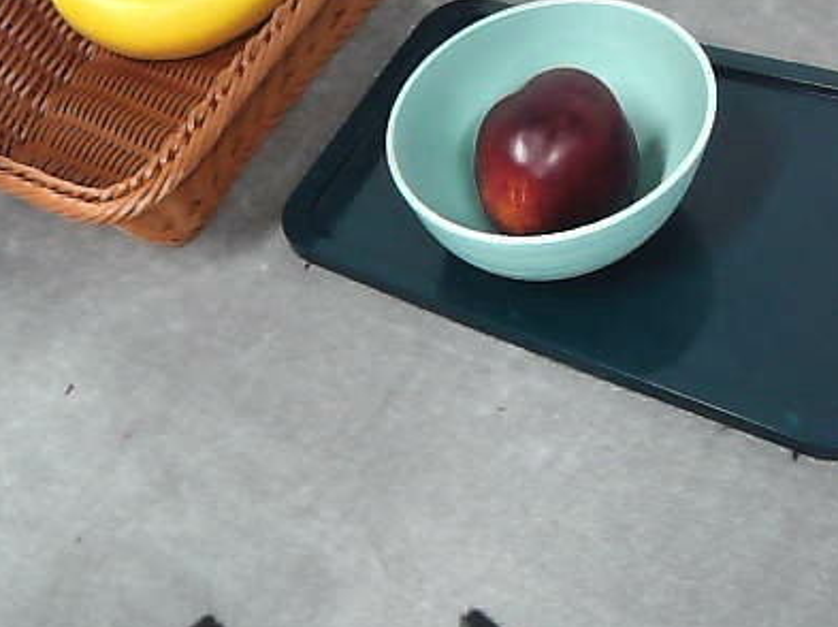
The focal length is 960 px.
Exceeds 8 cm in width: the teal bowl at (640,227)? yes
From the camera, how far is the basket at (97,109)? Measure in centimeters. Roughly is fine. 52
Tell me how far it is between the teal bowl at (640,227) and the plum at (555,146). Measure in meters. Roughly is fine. 0.04
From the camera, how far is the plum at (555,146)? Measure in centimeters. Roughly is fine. 35
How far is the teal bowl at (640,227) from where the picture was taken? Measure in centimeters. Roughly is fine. 34
